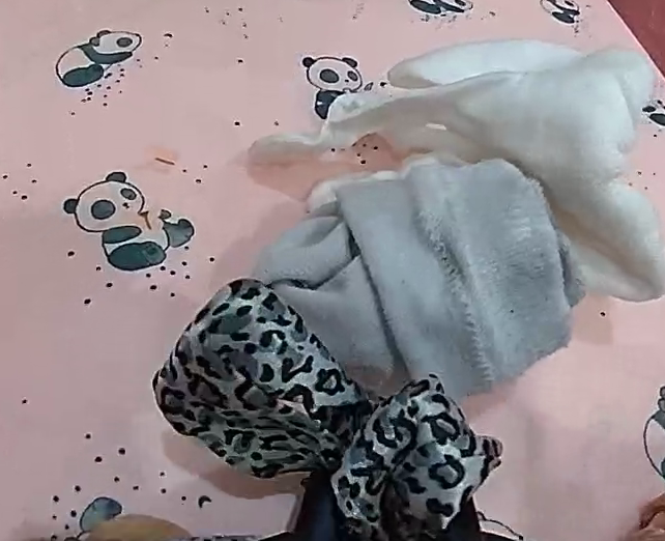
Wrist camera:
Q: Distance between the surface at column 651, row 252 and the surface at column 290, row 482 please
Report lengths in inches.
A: It's about 4 in.
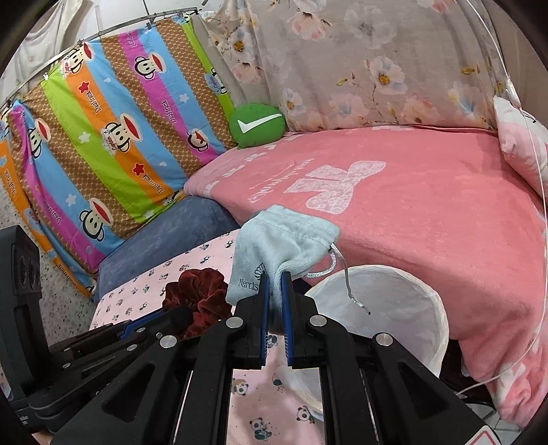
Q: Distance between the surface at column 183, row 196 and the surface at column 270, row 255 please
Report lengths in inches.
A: It's about 47 in.
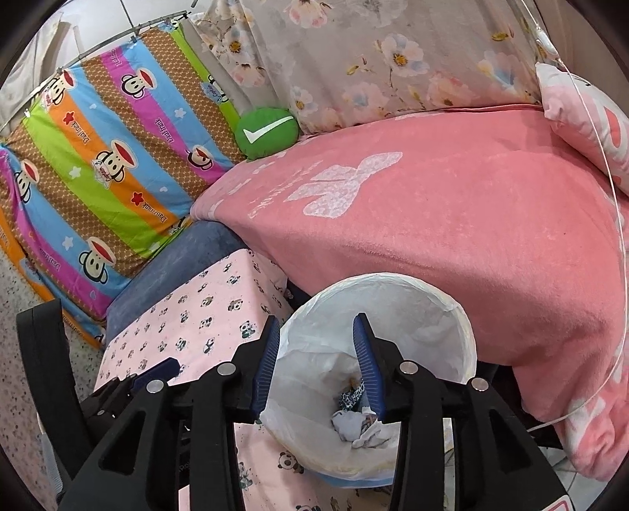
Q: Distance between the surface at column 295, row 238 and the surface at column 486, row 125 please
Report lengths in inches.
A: It's about 22 in.
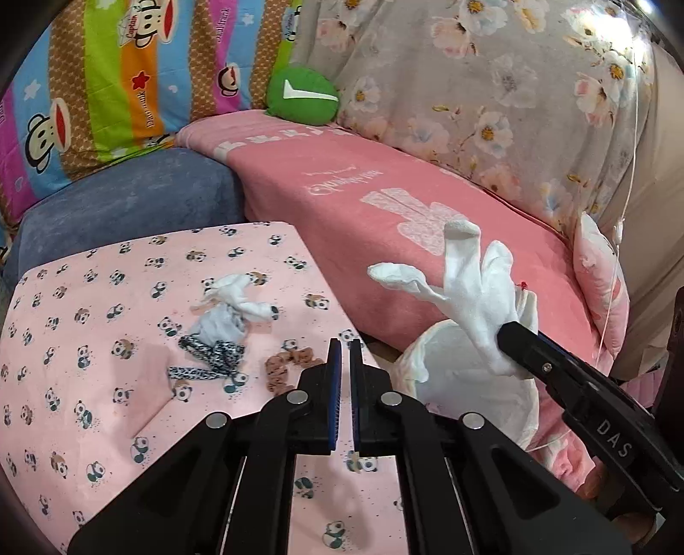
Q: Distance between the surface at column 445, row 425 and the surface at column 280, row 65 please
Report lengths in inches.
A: It's about 53 in.
